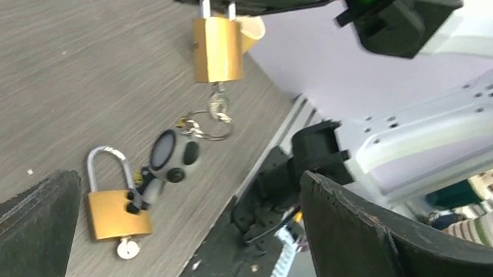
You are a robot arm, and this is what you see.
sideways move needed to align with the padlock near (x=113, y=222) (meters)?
0.085 m left.

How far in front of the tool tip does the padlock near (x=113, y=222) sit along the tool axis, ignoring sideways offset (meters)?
About 0.105 m.

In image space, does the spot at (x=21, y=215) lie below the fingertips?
Yes.

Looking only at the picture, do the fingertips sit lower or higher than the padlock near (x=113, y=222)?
Higher.

